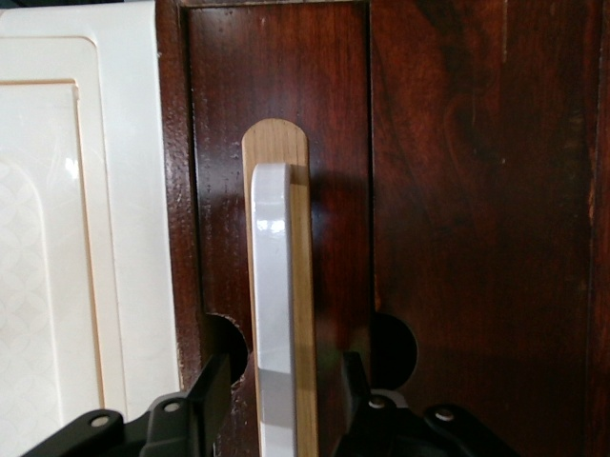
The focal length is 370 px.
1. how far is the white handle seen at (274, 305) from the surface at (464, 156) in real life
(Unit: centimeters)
From the surface at (464, 156) to the white handle seen at (274, 305) it is 10.4 cm.
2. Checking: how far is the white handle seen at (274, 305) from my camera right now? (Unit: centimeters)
The z-distance from the camera to the white handle seen at (274, 305) is 14.0 cm.
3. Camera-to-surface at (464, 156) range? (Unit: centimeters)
From where the picture was taken, the surface at (464, 156) is about 16.1 cm away.
